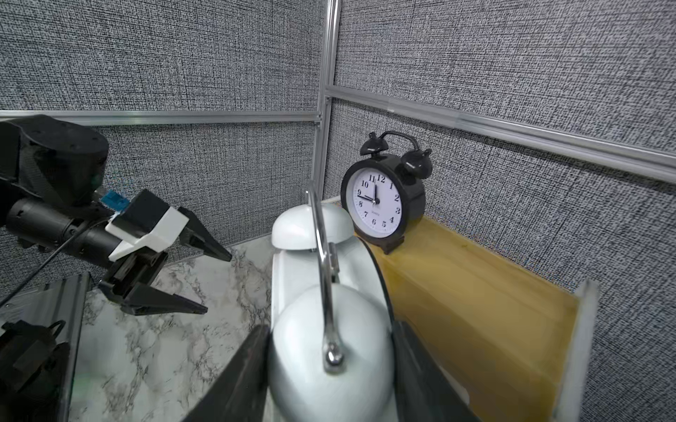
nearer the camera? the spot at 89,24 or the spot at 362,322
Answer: the spot at 362,322
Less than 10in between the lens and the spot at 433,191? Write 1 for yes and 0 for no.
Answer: 0
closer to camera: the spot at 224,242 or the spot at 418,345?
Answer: the spot at 418,345
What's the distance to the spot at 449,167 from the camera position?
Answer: about 22.6in
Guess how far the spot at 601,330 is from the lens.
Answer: about 16.2in
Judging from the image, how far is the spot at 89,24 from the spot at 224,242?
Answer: about 24.6in
